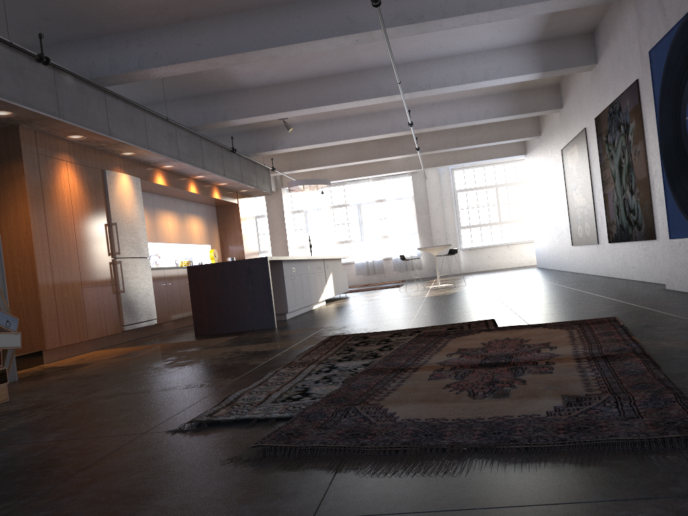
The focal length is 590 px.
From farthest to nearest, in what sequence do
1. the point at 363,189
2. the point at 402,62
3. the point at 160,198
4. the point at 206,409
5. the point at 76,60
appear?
the point at 363,189 > the point at 160,198 > the point at 402,62 > the point at 76,60 > the point at 206,409

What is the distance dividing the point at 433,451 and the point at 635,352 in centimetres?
171

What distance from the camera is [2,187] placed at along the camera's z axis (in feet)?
22.1

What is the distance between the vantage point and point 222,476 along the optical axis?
2.13 m

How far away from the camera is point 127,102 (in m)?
8.22

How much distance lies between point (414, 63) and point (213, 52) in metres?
3.77

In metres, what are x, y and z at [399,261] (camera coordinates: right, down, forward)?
(1.07, -0.33, 21.24)

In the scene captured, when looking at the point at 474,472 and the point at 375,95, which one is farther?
the point at 375,95

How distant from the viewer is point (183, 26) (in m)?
7.42

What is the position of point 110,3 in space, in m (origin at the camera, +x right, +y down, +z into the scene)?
(-2.92, -3.02, 6.71)

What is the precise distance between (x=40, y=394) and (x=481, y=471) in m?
3.95

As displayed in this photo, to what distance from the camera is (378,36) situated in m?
7.32

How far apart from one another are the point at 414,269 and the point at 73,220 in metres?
14.7

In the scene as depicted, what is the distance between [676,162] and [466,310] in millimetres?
2787

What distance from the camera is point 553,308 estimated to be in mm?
6383

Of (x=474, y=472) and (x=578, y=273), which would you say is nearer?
(x=474, y=472)

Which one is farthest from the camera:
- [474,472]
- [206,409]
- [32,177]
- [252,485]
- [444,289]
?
[444,289]

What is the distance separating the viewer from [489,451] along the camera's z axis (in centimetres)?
206

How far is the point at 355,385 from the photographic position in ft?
10.8

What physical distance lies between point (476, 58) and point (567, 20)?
152 centimetres

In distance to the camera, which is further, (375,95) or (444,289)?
(444,289)

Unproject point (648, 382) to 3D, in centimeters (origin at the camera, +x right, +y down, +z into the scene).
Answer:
(123, 49, 262)

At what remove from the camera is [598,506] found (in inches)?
60.7
